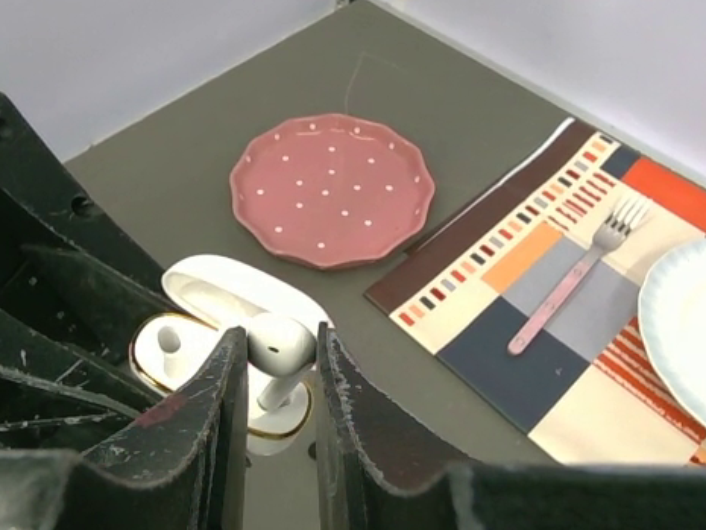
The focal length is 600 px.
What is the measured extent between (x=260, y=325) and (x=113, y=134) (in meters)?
0.573

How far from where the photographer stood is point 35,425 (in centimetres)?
17.1

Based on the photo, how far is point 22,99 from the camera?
58.8 centimetres

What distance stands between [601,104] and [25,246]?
0.664m

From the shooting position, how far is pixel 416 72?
0.723 meters

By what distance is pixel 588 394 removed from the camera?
1.598 feet

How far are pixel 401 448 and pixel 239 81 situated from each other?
681 millimetres

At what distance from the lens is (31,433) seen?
17.9 cm

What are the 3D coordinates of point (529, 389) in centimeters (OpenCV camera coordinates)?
(13.9, 9.9, 48.7)

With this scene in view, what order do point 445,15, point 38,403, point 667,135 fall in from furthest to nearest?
1. point 445,15
2. point 667,135
3. point 38,403

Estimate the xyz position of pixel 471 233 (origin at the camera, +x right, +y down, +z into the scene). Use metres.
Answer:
(0.112, -0.030, 0.579)

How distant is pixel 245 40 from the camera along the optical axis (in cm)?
77.0

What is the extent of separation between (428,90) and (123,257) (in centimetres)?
58.6

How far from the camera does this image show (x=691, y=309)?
51.3 cm

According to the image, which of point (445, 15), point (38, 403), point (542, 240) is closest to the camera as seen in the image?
point (38, 403)

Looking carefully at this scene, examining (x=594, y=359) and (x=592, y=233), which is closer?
(x=594, y=359)

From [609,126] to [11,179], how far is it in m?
0.668

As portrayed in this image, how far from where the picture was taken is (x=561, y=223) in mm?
589

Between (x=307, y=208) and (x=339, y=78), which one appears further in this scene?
(x=339, y=78)

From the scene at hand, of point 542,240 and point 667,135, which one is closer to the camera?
point 542,240

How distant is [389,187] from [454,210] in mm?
68

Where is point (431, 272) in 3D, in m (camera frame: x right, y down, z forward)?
(0.070, 0.007, 0.549)

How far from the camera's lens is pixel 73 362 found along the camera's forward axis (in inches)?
6.07
